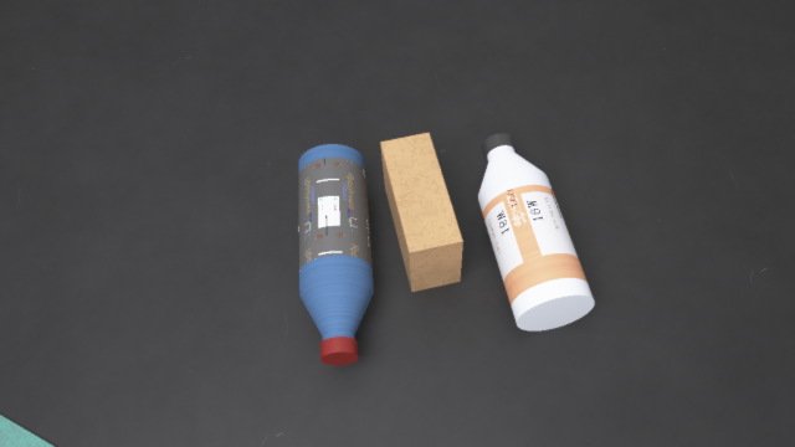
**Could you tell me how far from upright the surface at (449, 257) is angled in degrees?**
0 degrees

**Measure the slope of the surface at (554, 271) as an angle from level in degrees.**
3 degrees

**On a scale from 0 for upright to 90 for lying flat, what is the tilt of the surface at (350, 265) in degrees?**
60 degrees

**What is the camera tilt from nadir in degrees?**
31 degrees

